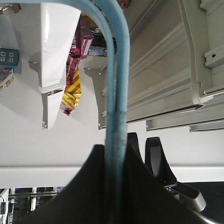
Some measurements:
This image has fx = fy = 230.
The blue handles at (118, 70) lies at roughly 10.3 cm from the camera.
Looking through the camera, the point at (218, 32) is about 43.9 cm away.
Between the point at (102, 215) and the point at (131, 131), the greater distance from the camera belongs to the point at (131, 131).
